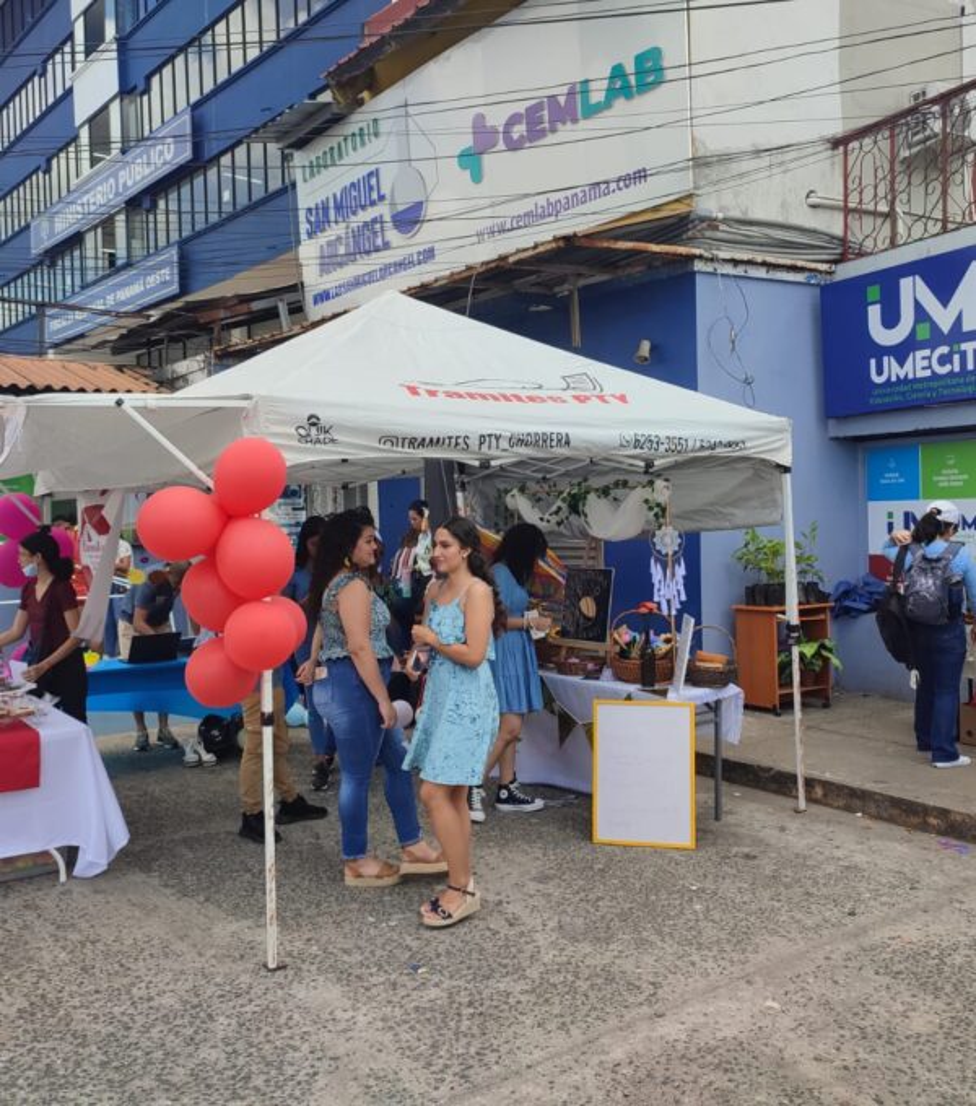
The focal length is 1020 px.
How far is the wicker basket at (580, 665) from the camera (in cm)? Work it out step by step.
Edges: (555, 665), (603, 667)
True size ≈ 29.6 cm
Apparent size = √((603 − 555)² + (667 − 665)²) = 48 px
Distance from the camera = focal length × true size / apparent size = 1020 × 29.6 / 48 = 629.0 cm
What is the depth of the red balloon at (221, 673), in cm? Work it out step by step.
Edges: (192, 652), (241, 703)
True size ≈ 28.4 cm
Apparent size = √((241 − 192)² + (703 − 652)²) = 71 px
Distance from the camera = focal length × true size / apparent size = 1020 × 28.4 / 71 = 408.0 cm
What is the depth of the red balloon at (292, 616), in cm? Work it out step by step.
Edges: (274, 596), (296, 650)
True size ≈ 23.4 cm
Apparent size = √((296 − 274)² + (650 − 596)²) = 58 px
Distance from the camera = focal length × true size / apparent size = 1020 × 23.4 / 58 = 411.5 cm
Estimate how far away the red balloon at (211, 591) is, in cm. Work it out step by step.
Edges: (187, 570), (225, 622)
True size ≈ 26.4 cm
Apparent size = √((225 − 187)² + (622 − 570)²) = 64 px
Distance from the camera = focal length × true size / apparent size = 1020 × 26.4 / 64 = 420.8 cm
